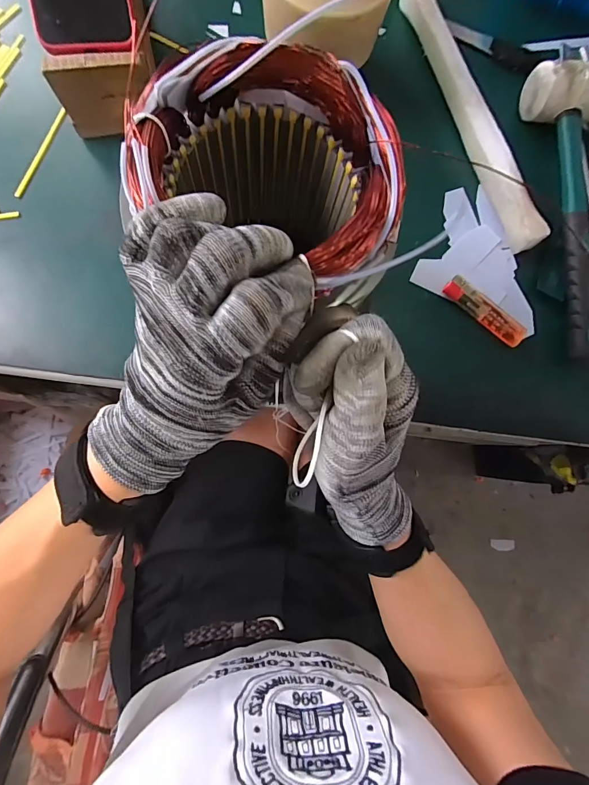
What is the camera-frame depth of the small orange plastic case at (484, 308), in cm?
36.0
